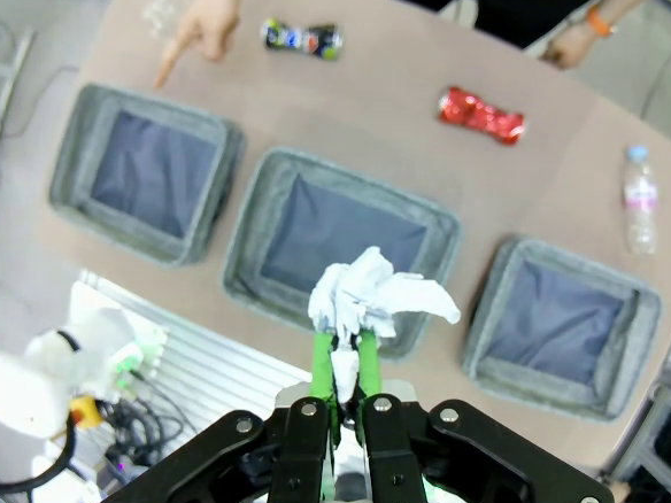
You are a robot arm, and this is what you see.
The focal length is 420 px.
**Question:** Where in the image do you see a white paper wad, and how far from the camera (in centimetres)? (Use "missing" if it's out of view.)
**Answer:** <377, 295>, 14 centimeters

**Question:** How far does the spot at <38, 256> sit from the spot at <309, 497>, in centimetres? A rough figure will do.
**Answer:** ~211 centimeters

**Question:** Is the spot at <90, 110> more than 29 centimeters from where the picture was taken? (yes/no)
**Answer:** yes

